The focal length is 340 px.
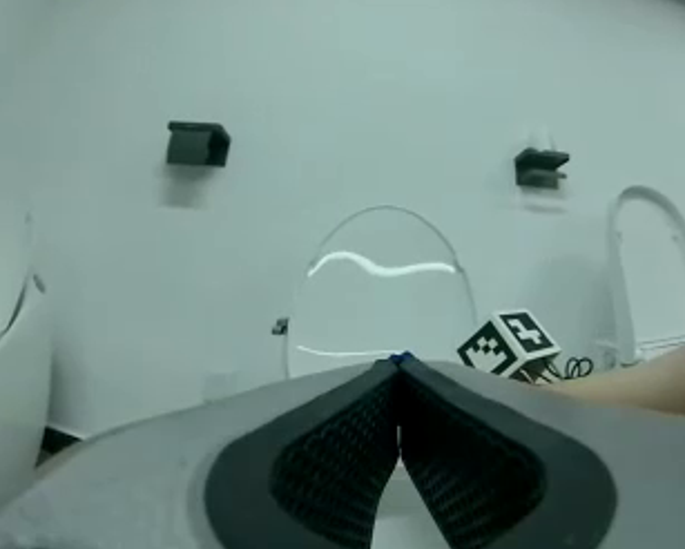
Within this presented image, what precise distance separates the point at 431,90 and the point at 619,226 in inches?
29.95

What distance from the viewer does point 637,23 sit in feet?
3.400

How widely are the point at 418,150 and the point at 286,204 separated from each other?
449 millimetres

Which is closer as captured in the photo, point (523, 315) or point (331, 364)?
point (523, 315)

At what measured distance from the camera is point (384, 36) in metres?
1.028

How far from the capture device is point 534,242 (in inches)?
38.71

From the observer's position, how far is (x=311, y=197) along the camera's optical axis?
3.263 feet

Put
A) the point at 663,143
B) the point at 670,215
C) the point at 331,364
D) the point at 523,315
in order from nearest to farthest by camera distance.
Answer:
the point at 523,315, the point at 331,364, the point at 670,215, the point at 663,143

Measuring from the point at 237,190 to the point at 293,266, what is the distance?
29.1 centimetres

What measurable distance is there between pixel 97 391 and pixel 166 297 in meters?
0.395

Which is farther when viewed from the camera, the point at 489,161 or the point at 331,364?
the point at 489,161

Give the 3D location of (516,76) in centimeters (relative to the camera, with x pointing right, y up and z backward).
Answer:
(65.5, 72.6, -101.7)

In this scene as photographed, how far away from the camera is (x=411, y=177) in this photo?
0.996m

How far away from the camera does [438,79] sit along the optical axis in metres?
1.017

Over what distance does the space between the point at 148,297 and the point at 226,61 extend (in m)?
0.839

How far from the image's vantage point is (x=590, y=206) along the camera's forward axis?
0.988 m

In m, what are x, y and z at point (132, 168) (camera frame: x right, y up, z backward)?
(-0.707, 0.319, -1.009)

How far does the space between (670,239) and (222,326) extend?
55.50 inches

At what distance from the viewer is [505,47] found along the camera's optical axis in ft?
3.364

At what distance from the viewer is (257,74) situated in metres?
1.023

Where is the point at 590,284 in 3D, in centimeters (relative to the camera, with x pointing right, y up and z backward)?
(82.1, -7.0, -97.4)

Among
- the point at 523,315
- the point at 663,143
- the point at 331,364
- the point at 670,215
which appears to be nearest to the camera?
the point at 523,315
